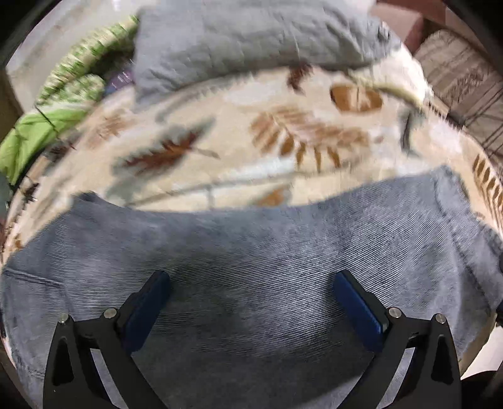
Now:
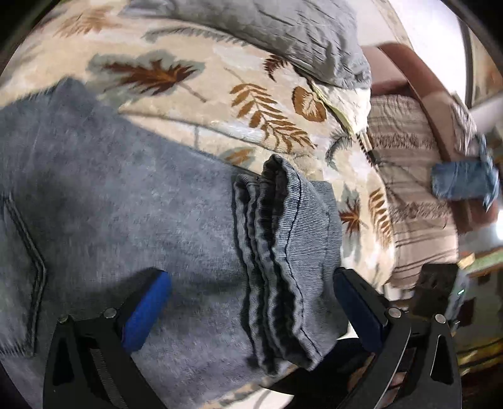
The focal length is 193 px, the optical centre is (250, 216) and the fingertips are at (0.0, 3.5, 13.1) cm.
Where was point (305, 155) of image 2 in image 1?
[361, 161]
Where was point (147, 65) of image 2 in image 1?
[160, 148]
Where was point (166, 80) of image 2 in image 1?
[179, 153]
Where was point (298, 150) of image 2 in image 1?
[349, 158]
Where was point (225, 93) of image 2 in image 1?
[243, 136]
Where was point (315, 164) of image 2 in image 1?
[380, 165]
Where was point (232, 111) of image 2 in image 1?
[255, 151]
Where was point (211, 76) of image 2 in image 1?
[224, 126]
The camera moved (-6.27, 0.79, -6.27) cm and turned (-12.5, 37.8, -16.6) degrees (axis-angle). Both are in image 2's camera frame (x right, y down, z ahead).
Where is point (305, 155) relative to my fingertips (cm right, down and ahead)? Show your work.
Match in image 1: (361, 161)
Lens distortion: too large to triangulate
Estimated depth ≈ 23.2 cm
Right of the camera ≈ 7.0 cm
Down from the camera ≈ -7.7 cm
From the fingertips = (right, down, depth) - fingertips = (7.0, -7.7, 23.2) - (0.0, 3.5, 13.1) = (7.0, -11.2, 10.1) cm
Between the fingers? no
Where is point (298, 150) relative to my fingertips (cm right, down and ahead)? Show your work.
Match in image 1: (349, 158)
Lens distortion: too large to triangulate
Estimated depth ≈ 23.0 cm
Right of the camera ≈ 6.1 cm
Down from the camera ≈ -8.4 cm
From the fingertips = (right, down, depth) - fingertips = (6.1, -8.4, 23.0) - (0.0, 3.5, 13.1) = (6.1, -11.9, 9.9) cm
Between the fingers? no
